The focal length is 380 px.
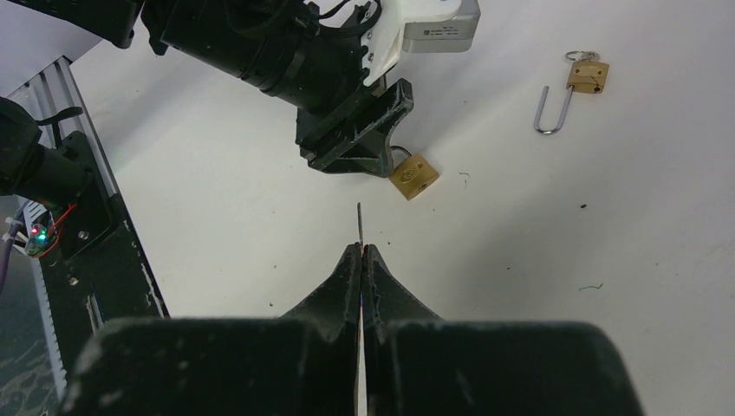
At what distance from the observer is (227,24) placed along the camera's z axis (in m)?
0.206

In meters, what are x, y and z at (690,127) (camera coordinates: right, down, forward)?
(0.267, -0.067, 0.305)

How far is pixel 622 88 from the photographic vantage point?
33.4 centimetres

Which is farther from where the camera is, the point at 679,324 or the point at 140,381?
the point at 679,324

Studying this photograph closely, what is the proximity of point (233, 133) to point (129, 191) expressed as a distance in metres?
0.150

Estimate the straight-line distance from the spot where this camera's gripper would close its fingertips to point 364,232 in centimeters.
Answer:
19.8

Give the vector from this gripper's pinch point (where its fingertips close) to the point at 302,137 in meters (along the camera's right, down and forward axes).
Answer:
(-0.045, -0.070, 0.125)

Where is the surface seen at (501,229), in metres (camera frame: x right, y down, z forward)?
(0.114, 0.017, 0.314)

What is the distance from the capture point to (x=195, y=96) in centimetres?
49.4

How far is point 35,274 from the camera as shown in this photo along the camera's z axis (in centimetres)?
44.0

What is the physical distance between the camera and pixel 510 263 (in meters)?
0.301

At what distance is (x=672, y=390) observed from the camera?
0.242 meters

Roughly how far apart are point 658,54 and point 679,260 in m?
0.195

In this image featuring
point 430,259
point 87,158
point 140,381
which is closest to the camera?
point 140,381

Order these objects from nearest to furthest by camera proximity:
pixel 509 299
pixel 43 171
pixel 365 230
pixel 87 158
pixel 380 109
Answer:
1. pixel 380 109
2. pixel 509 299
3. pixel 365 230
4. pixel 43 171
5. pixel 87 158

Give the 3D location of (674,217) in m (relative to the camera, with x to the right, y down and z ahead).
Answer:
(0.234, 0.006, 0.281)

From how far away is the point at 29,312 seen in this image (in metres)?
0.418

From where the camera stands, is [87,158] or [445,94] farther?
[87,158]

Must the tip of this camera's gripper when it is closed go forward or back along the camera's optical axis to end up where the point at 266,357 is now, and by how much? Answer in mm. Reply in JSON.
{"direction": "back", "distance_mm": 117}

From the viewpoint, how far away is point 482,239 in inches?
12.42

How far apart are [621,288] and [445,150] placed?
7.14 inches

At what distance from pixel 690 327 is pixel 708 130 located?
0.162 metres

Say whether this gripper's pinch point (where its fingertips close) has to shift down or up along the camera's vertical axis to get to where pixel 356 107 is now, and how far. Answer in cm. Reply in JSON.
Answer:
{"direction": "up", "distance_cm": 8.5}

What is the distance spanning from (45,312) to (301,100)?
0.397m

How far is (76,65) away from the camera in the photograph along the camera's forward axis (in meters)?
0.608

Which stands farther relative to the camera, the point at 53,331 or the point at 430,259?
the point at 53,331

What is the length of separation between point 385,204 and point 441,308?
0.108m
